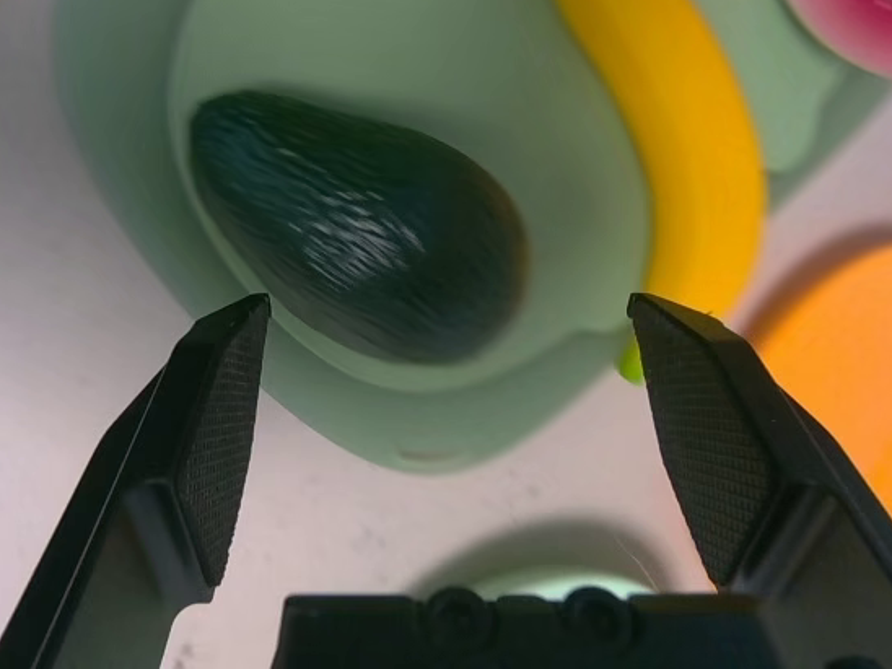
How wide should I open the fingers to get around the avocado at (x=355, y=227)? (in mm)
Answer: 64 millimetres.
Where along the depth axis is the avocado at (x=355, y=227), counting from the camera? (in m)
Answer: 0.167 metres.
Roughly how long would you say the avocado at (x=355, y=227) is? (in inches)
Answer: 4.0 inches.
